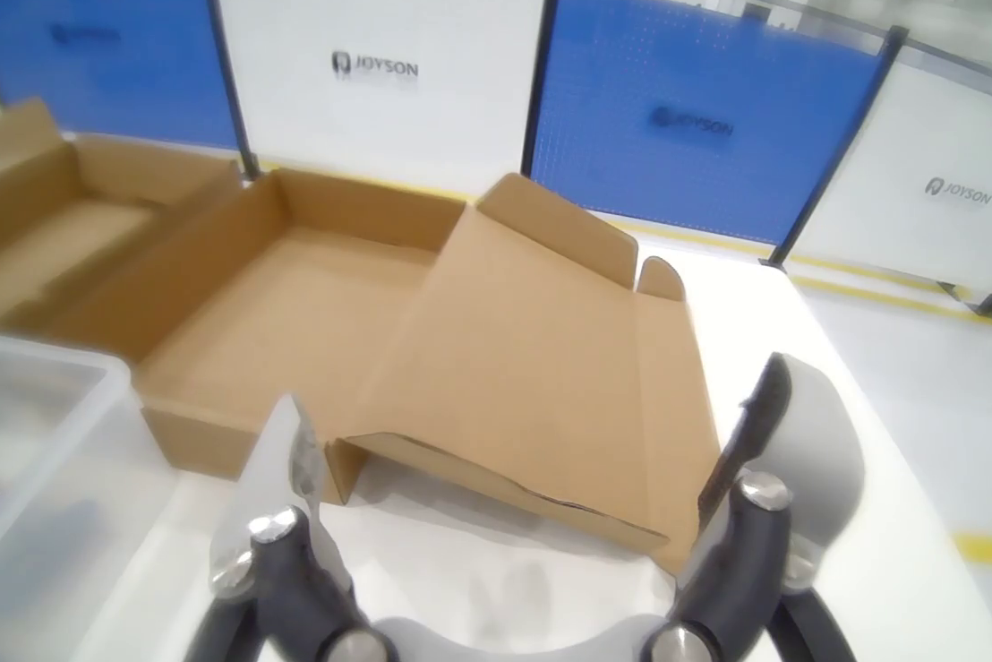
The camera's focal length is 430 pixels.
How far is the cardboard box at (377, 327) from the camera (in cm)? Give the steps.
Real size ≈ 48.9 cm
Edge pixels: (117, 272), (708, 397)
Size in the image = √((708 − 117)² + (397 − 272)²) = 604 px
Distance from the camera = focal length × real size / size in the image = 430 × 48.9 / 604 = 34.8 cm
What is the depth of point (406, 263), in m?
0.473
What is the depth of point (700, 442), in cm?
35.4
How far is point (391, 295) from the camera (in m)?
0.432
